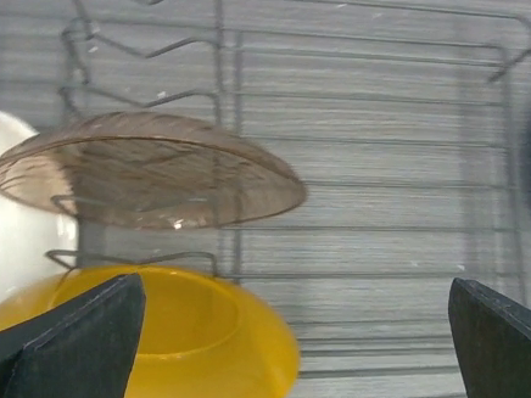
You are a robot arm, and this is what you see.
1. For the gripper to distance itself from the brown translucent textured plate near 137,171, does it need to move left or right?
Right
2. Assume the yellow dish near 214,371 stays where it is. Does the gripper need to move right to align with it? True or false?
False
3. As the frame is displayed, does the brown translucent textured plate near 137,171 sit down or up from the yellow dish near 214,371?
Up
